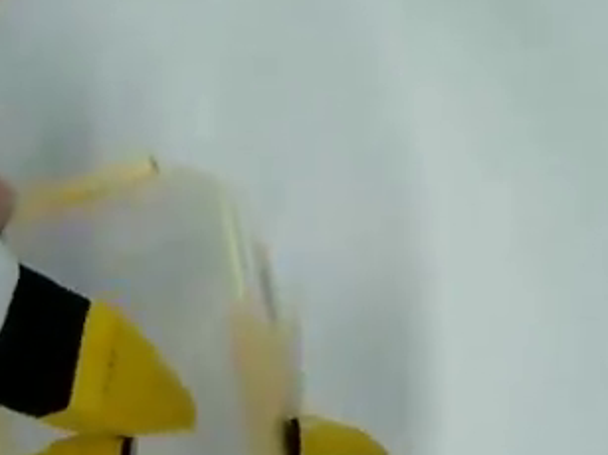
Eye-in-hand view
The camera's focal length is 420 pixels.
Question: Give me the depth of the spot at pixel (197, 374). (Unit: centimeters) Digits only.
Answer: 18.9

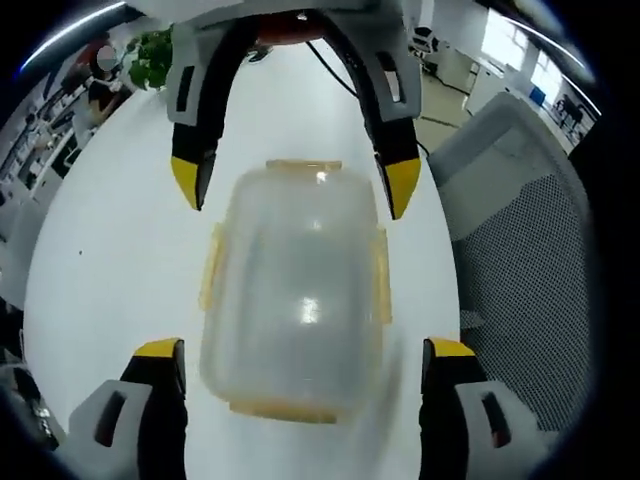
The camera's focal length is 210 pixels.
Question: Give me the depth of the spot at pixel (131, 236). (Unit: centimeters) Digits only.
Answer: 22.6

